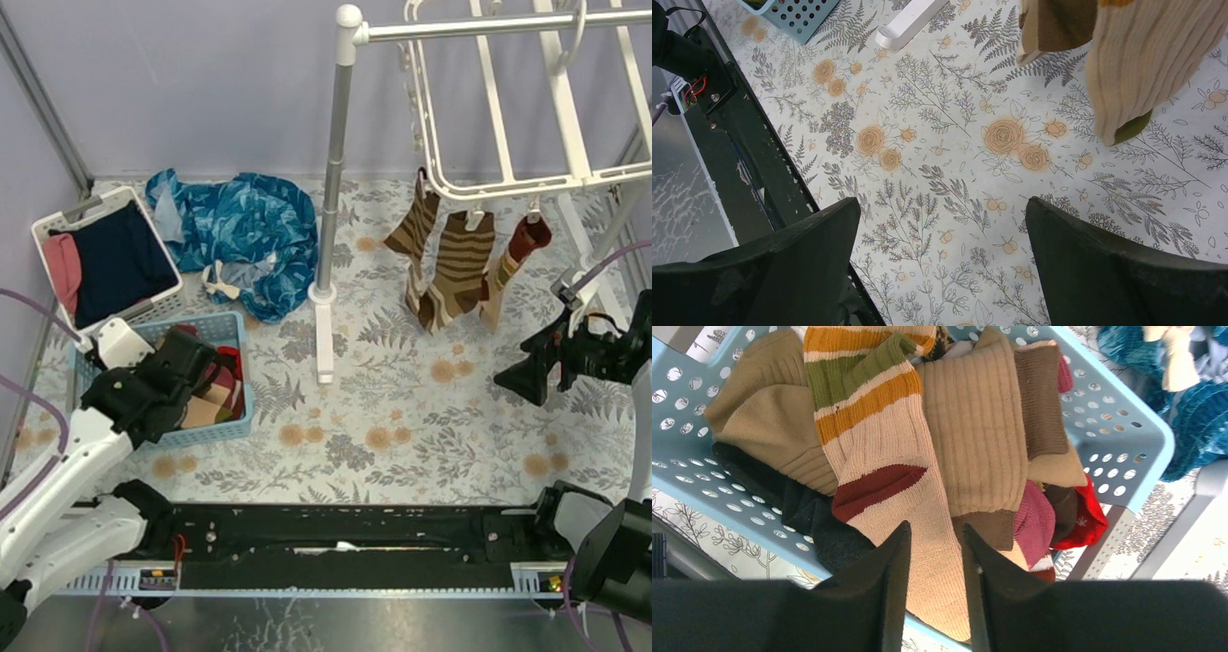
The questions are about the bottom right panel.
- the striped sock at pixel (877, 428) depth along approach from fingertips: 61 millimetres
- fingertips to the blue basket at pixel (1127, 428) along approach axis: 97 millimetres
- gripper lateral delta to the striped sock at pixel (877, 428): left 37 millimetres
